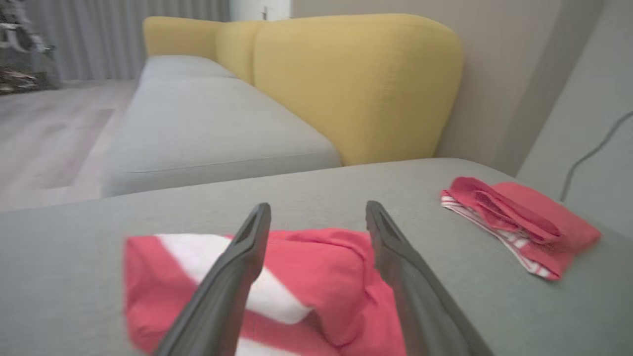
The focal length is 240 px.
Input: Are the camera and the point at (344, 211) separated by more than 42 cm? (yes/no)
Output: No.
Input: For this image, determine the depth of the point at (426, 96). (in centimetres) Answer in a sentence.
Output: In camera coordinates, the point at (426, 96) has a depth of 63.3 cm.
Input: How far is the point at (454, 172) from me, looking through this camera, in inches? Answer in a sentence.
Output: The z-distance from the camera to the point at (454, 172) is 20.9 in.
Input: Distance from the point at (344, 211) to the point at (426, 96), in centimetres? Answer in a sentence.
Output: Taking depth into account, the point at (426, 96) and the point at (344, 211) are 48.0 cm apart.
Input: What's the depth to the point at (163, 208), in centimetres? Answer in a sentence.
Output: The point at (163, 208) is at a depth of 31.0 cm.
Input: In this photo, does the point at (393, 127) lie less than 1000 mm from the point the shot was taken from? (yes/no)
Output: Yes.
